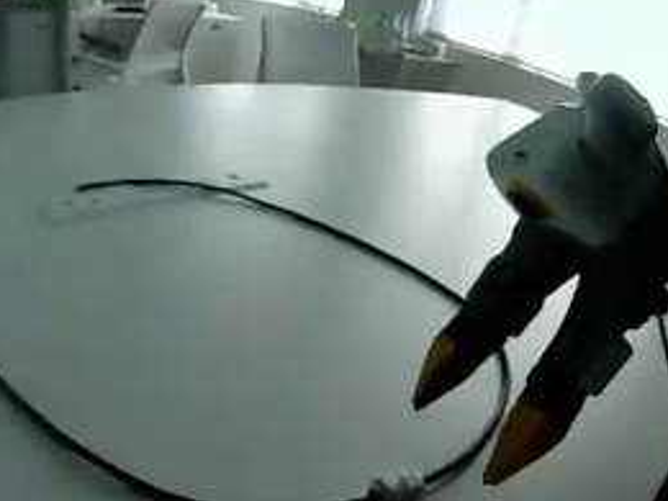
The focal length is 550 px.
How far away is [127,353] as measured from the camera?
37.8 cm

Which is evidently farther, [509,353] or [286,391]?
[509,353]

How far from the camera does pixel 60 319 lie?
1.299 ft

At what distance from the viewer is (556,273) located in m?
0.280

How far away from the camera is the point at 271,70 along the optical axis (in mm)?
1886

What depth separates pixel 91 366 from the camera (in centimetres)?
35.8

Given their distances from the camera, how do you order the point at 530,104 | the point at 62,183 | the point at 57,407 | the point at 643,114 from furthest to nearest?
the point at 530,104, the point at 62,183, the point at 57,407, the point at 643,114

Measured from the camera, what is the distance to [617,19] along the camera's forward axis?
2201 millimetres

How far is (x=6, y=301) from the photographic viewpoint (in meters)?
0.400

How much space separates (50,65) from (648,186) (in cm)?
116.3

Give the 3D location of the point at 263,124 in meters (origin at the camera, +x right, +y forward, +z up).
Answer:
(-0.135, 1.001, 0.236)

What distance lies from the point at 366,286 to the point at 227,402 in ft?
0.699

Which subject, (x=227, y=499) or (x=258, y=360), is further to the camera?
(x=258, y=360)

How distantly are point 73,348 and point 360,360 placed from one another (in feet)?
0.737

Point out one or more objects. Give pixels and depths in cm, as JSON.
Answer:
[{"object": "gland", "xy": [391, 499], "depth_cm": 28.4}]

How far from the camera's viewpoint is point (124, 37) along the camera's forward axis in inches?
139.92

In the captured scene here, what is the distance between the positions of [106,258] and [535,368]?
15.70 inches

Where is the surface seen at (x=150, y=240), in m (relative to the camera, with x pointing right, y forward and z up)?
(-0.188, 0.536, 0.013)
